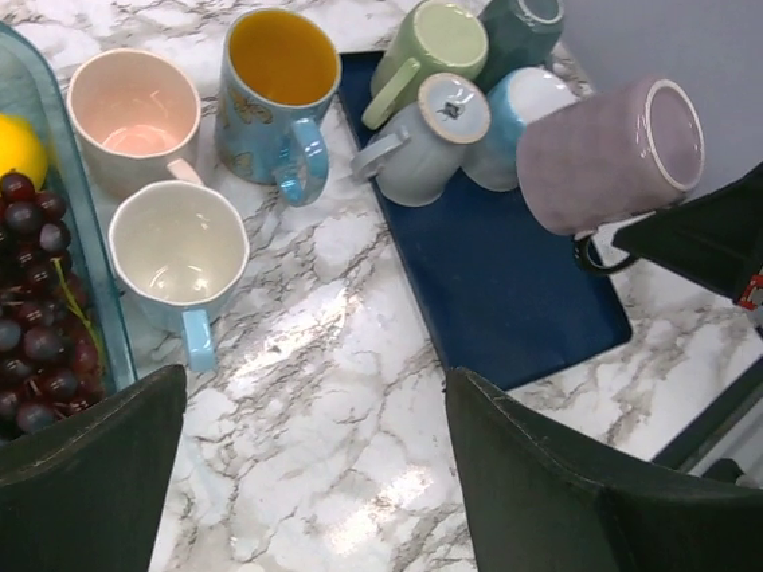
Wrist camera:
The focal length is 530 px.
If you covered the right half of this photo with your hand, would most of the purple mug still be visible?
No.
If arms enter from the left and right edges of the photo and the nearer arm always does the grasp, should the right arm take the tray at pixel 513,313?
Yes.
